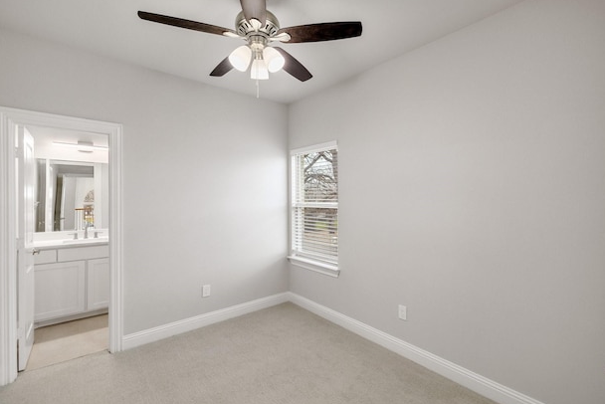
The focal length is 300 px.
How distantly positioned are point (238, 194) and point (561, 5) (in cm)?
311

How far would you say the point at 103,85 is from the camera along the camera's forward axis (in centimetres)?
268

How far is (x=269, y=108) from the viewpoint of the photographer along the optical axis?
382 cm

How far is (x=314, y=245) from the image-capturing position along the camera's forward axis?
3714 millimetres

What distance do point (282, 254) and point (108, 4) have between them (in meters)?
2.97

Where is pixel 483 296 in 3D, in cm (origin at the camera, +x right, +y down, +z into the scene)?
(129, 68, 210)

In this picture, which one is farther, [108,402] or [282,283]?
[282,283]

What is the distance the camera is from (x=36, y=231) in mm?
3800

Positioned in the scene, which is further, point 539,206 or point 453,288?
point 453,288

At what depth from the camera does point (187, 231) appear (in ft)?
10.4

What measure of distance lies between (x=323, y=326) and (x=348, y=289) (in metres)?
0.50

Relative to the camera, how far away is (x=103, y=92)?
2679 mm

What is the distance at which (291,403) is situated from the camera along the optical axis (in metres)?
2.04

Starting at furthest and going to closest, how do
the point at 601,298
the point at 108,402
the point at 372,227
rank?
1. the point at 372,227
2. the point at 108,402
3. the point at 601,298

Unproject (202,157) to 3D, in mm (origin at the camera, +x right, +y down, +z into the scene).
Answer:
(-1082, -477, 3259)

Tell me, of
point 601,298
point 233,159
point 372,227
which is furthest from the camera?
point 233,159

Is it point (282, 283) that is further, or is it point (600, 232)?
point (282, 283)

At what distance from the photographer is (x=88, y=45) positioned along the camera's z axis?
8.18 ft

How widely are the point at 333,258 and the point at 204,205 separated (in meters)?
1.56

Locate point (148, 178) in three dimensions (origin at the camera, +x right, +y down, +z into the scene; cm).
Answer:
(-148, -22, 292)

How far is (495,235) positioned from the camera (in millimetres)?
2041

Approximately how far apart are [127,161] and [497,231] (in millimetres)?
3111

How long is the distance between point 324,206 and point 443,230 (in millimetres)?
1462
